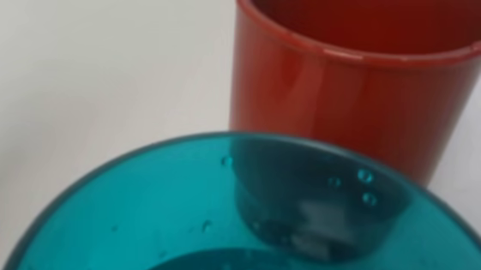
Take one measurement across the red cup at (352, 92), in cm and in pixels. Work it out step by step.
Physical span ≈ 7.2 cm
Edges: (231, 92), (470, 92)
Span in pixels = 470 - 231 = 239 px
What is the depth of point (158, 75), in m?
0.281
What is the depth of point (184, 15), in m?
0.330
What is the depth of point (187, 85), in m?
0.276
